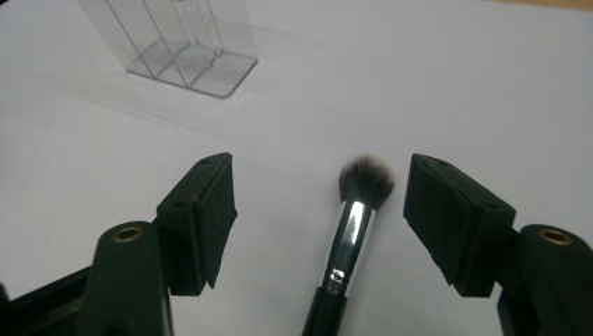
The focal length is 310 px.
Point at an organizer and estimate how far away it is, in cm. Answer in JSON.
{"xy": [179, 41], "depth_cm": 22.3}
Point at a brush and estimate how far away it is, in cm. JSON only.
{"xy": [367, 182], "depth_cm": 17.6}
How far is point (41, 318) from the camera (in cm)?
6.1
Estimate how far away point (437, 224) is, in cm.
8.5
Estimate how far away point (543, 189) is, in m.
0.186
